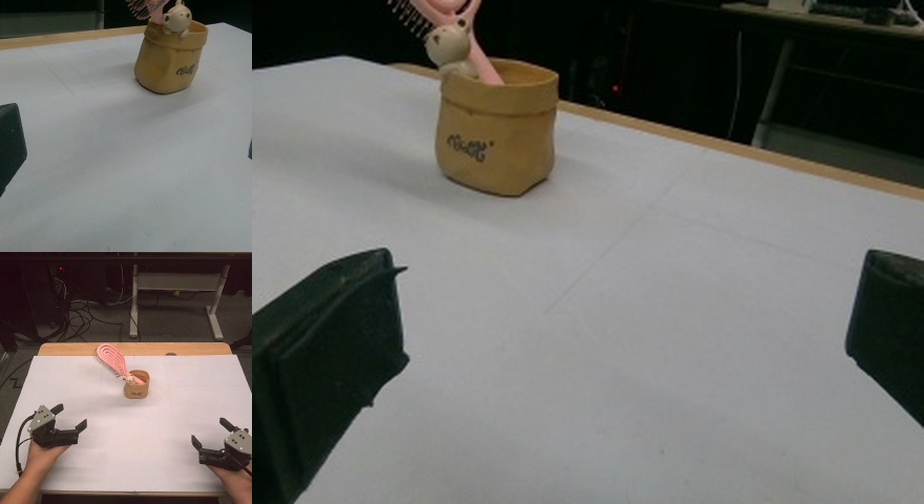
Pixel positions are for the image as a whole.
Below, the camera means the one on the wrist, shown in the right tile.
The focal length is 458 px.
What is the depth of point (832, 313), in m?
0.238
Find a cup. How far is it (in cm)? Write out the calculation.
Position in the image: (496, 127)
Opposite edges: (438, 123), (553, 130)
Apparent size = sqrt((553 - 438)^2 + (130 - 123)^2) = 115 px
Real size ≈ 7.8 cm
Distance from the camera = focal length * real size / apparent size = 458 * 7.8 / 115 = 31.1 cm
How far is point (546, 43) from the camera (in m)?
1.639
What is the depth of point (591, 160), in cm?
38.4
